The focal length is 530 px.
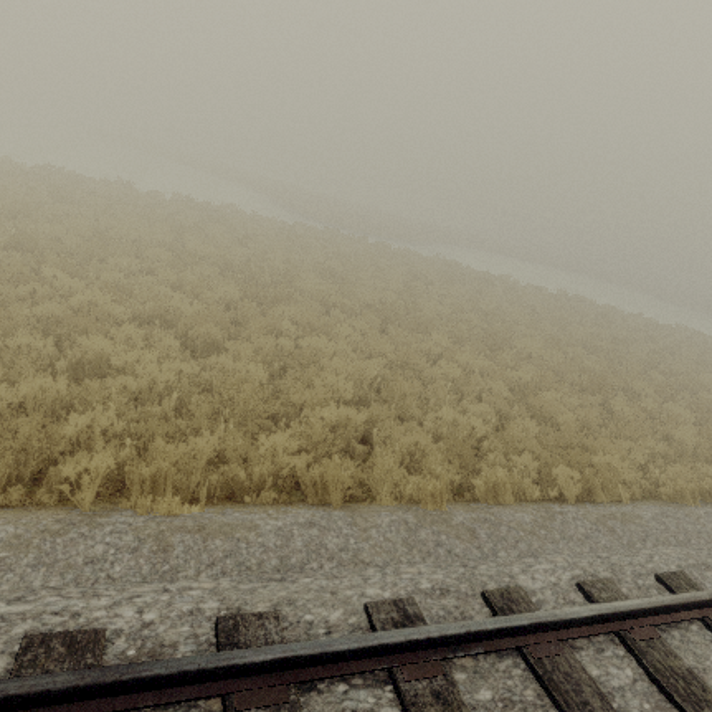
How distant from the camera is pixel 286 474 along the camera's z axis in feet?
21.3

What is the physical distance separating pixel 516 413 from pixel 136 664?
8.12m

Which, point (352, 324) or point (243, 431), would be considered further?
point (352, 324)

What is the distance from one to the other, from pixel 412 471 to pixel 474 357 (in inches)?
225

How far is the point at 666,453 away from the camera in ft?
33.2

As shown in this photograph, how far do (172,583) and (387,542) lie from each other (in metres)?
1.95

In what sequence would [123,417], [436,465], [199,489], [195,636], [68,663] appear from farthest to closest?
[436,465]
[123,417]
[199,489]
[195,636]
[68,663]

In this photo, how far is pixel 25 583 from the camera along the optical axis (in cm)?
413

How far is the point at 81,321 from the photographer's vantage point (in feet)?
28.5

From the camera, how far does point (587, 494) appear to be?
7761mm

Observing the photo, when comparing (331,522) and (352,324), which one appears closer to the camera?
(331,522)

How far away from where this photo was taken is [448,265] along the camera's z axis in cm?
2794

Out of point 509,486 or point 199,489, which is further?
point 509,486

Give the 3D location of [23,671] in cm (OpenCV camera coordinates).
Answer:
(-178, 169, 335)

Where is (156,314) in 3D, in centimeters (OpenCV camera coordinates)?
(-372, -85, 1046)

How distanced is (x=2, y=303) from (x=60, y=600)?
6968 mm

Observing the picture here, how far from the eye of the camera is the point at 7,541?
444cm

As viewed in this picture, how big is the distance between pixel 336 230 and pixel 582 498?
23.6 metres

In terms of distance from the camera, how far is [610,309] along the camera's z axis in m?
27.3

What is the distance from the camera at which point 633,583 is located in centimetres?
533

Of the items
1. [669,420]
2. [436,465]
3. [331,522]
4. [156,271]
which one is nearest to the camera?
[331,522]

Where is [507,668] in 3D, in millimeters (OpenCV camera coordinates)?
(1140, 2253, 4090)
